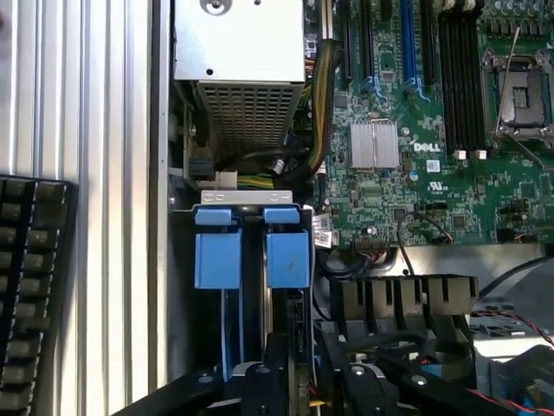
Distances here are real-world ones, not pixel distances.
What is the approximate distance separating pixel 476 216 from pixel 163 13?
305 millimetres

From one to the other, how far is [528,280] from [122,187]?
35.3 centimetres

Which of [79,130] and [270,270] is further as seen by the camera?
[79,130]

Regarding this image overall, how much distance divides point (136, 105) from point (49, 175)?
101mm

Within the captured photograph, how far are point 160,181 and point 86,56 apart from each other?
0.838 feet

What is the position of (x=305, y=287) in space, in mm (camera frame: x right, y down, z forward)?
(14, 36, 164)

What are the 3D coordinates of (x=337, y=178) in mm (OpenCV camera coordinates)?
(55, -30, 308)

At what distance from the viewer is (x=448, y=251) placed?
326 mm

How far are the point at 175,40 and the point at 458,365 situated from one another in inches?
9.90

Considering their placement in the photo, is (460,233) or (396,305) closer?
(396,305)

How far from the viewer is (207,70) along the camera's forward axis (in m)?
0.158

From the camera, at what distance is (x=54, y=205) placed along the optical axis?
281mm

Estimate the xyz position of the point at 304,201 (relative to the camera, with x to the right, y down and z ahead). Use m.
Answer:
(0.021, -0.008, 0.253)

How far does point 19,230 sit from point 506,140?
0.436 meters

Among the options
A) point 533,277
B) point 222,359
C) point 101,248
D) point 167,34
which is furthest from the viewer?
point 101,248

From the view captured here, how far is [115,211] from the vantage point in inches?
12.31

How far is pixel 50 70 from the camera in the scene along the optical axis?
317mm

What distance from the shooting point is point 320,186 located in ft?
0.830

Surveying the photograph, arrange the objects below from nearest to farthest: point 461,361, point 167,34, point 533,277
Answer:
point 167,34
point 461,361
point 533,277

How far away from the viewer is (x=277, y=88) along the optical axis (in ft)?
0.546

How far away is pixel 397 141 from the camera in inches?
11.85

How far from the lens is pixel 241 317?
0.195 meters
